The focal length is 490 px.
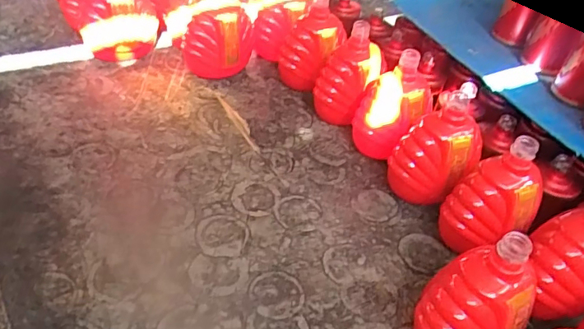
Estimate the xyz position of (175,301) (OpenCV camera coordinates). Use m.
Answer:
(-0.132, 0.155, 0.554)

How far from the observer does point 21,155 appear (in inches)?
27.88

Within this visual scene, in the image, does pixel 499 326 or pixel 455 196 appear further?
pixel 455 196

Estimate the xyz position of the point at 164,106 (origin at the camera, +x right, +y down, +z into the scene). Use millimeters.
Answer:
(-216, -98, 828)

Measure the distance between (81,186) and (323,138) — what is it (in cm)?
36.5

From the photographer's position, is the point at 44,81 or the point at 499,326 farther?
the point at 44,81

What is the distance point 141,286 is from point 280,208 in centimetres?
20.8

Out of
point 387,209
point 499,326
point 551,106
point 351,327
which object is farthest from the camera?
point 551,106

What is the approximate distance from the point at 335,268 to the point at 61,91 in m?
0.552

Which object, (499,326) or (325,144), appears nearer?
(499,326)

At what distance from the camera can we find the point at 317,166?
73.4cm

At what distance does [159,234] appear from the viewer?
0.624 metres

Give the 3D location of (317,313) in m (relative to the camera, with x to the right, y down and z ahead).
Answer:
(0.029, 0.170, 0.557)

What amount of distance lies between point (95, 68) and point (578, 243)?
2.579 ft

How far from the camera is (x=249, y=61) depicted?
91.8 centimetres

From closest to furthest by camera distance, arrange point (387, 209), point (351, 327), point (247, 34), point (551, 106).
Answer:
point (351, 327), point (387, 209), point (551, 106), point (247, 34)

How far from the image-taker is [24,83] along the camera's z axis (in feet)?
2.706

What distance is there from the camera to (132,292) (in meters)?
0.558

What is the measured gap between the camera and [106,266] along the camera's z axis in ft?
1.902

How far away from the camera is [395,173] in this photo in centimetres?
68.2

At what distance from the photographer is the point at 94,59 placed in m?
0.884

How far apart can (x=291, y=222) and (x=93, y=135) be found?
0.344 m

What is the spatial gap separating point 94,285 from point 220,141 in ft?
0.974
